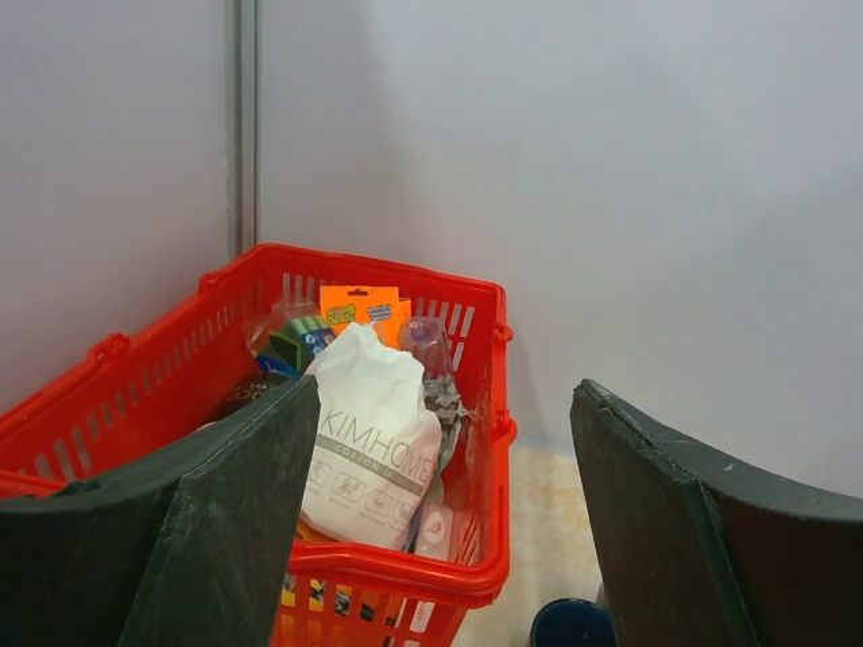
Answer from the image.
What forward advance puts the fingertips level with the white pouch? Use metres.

0.114 meters

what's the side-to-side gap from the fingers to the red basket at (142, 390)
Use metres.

left: 0.250 meters

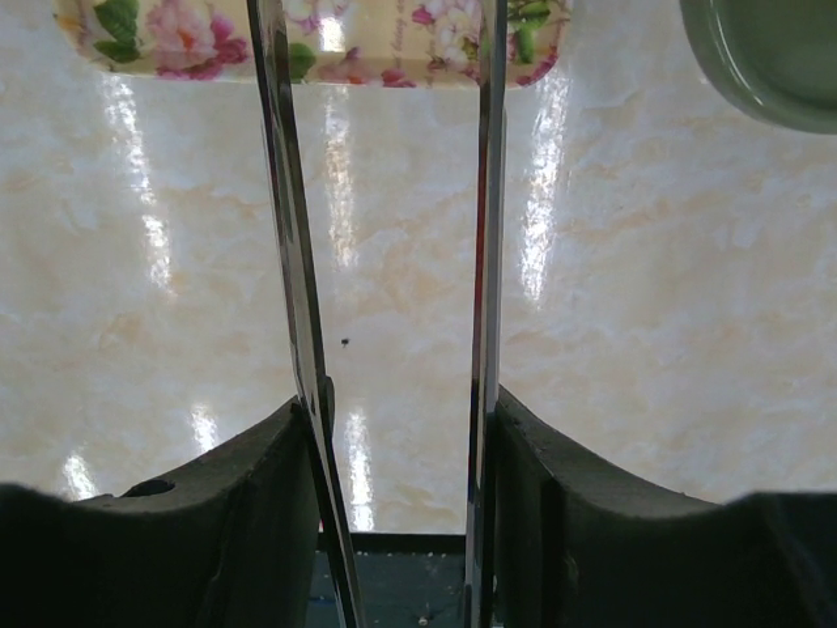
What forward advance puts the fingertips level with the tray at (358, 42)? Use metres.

0.158 meters

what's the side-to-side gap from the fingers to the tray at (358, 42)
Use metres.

left: 0.022 meters

